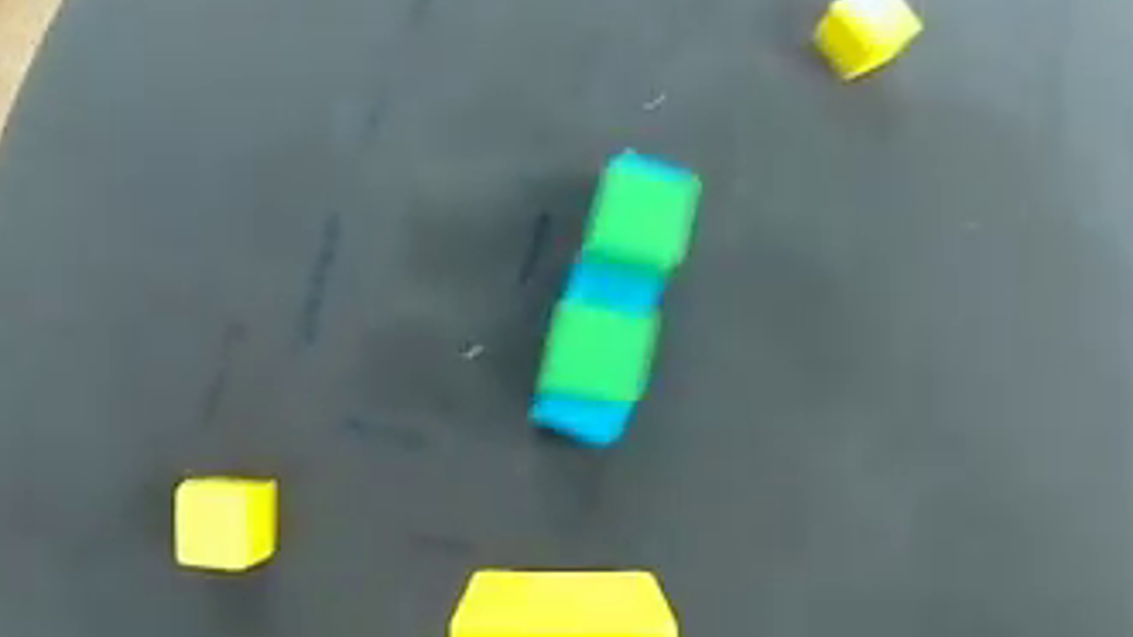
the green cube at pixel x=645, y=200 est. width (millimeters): 33
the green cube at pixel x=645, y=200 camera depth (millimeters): 232
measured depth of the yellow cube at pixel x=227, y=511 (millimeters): 249
